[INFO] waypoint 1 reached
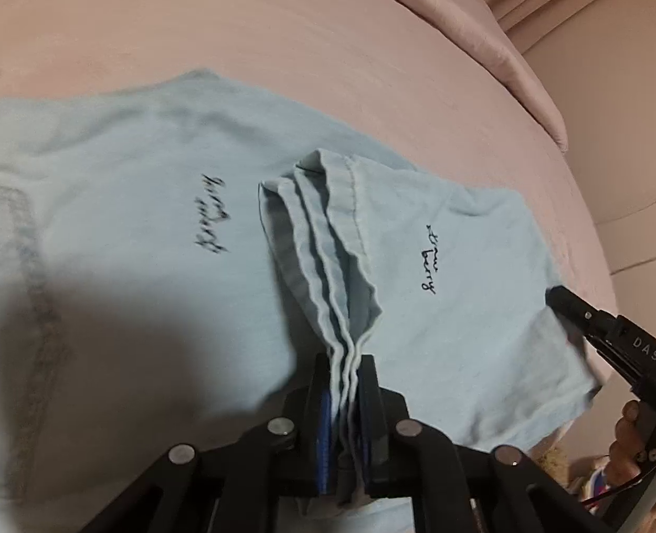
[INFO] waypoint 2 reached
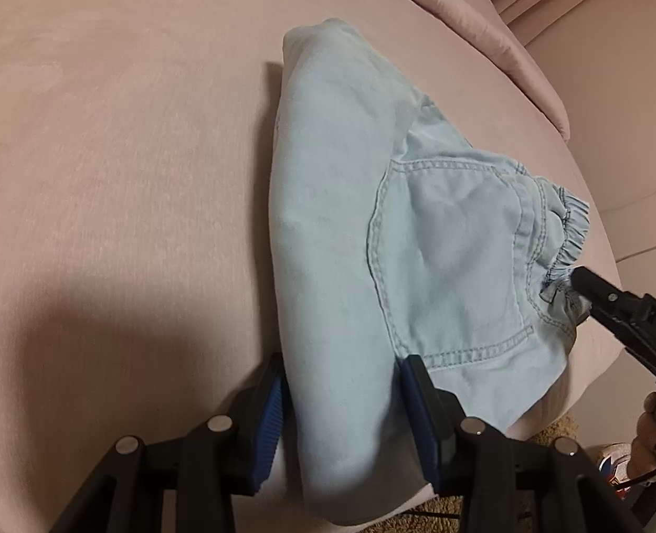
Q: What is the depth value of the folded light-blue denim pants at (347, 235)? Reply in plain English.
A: From the lens, the folded light-blue denim pants at (347, 235) are about 11.9 cm away.
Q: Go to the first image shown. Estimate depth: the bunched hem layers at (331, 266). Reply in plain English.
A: The distance from the camera to the bunched hem layers at (331, 266) is 12.6 cm.
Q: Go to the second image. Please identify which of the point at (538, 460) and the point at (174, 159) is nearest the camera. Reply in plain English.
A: Between the point at (174, 159) and the point at (538, 460), the nearer to the camera turns out to be the point at (538, 460).
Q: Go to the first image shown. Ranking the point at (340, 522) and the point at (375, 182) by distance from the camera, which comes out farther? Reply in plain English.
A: Of the point at (340, 522) and the point at (375, 182), the more remote from the camera is the point at (375, 182).
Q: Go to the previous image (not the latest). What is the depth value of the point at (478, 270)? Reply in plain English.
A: The point at (478, 270) lies at roughly 18.6 cm from the camera.
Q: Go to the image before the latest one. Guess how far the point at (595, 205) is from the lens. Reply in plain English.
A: The camera's distance to the point at (595, 205) comes out to 89.7 cm.
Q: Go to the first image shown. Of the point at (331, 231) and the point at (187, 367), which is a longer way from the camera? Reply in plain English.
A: In terms of distance to the camera, between the point at (331, 231) and the point at (187, 367) the larger belongs to the point at (331, 231).
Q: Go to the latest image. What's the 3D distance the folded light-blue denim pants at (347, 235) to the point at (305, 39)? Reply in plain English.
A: Between the folded light-blue denim pants at (347, 235) and the point at (305, 39), the distance is 11.3 cm.
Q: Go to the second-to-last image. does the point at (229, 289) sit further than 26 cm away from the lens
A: no
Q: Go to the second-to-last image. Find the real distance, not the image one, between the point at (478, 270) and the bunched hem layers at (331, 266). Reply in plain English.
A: The Euclidean distance from the point at (478, 270) to the bunched hem layers at (331, 266) measures 11.0 cm.
